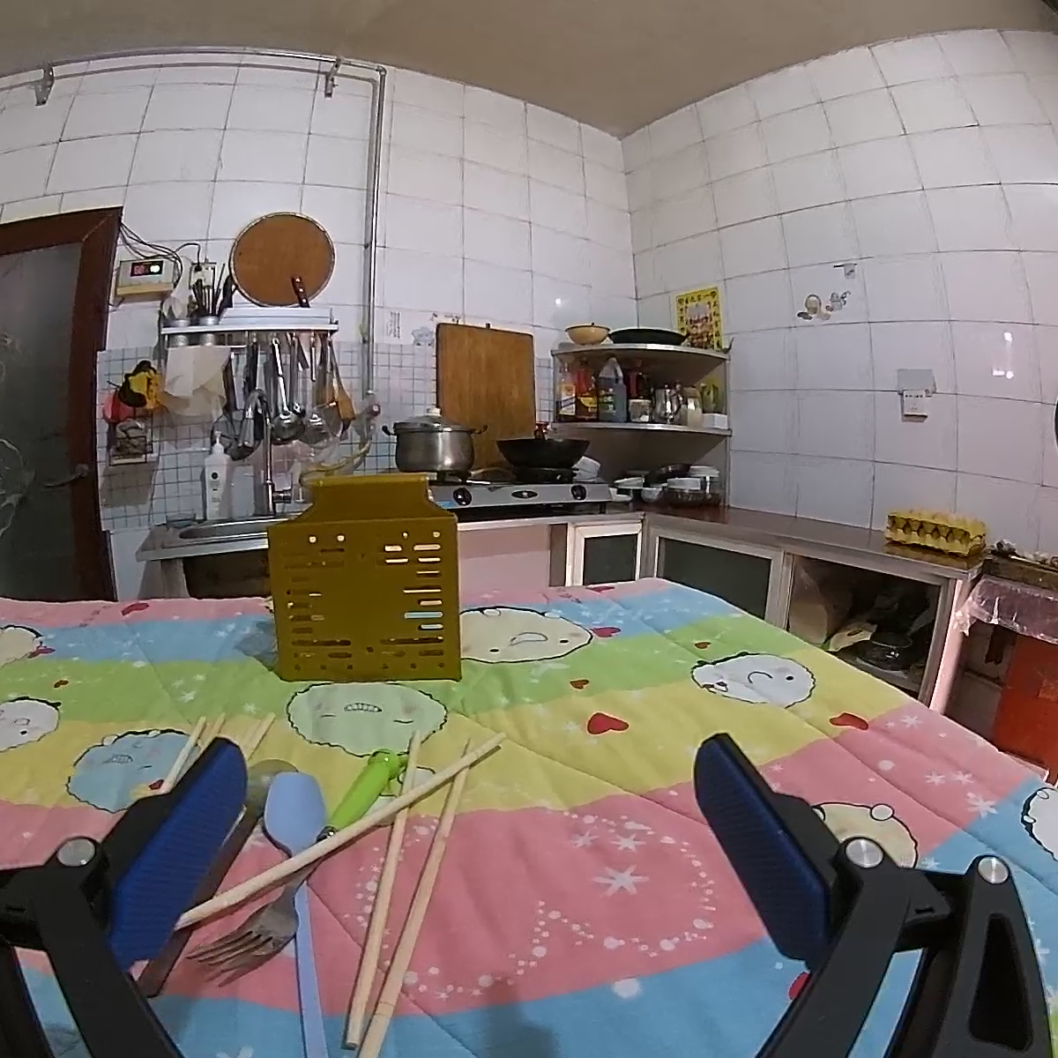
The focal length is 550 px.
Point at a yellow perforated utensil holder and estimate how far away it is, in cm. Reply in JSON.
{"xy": [365, 578], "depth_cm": 41.8}
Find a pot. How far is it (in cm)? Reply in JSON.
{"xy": [433, 443], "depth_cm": 156.2}
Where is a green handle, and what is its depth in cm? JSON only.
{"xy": [384, 765], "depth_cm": 30.0}
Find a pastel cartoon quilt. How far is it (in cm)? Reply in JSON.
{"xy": [595, 980], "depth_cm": 14.9}
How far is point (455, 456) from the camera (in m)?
1.585
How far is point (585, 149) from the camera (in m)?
2.025
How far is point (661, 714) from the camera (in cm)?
34.1
